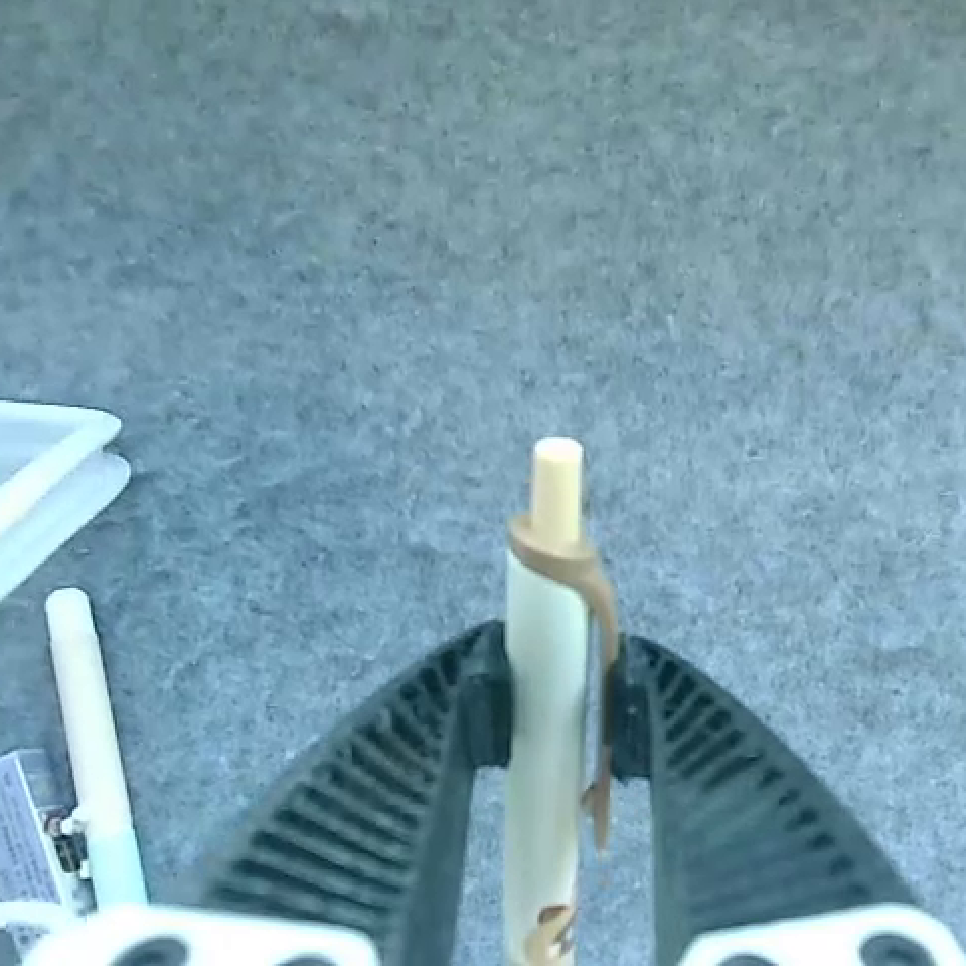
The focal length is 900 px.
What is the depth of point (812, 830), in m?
0.091
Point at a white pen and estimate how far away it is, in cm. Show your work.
Position in the image: (105, 816)
Edges: (69, 752), (116, 743)
Size in the image = sqrt((116 - 69)^2 + (752 - 743)^2) = 48 px
Real size: about 1.3 cm
Distance = focal length * real size / size in the image = 900 * 1.3 / 48 = 24.4 cm
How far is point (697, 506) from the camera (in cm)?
27.4
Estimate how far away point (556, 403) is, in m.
0.283
